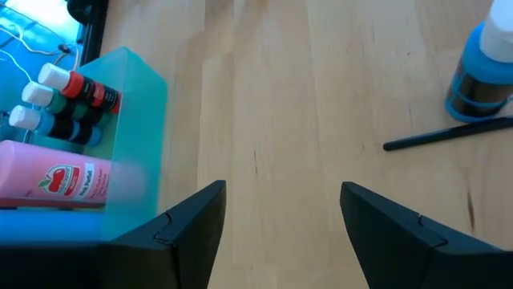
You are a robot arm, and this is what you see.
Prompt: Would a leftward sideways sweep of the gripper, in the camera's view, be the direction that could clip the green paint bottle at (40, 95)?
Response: yes

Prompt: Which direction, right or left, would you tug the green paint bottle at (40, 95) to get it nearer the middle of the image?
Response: right

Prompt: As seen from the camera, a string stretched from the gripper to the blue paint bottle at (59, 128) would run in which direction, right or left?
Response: left

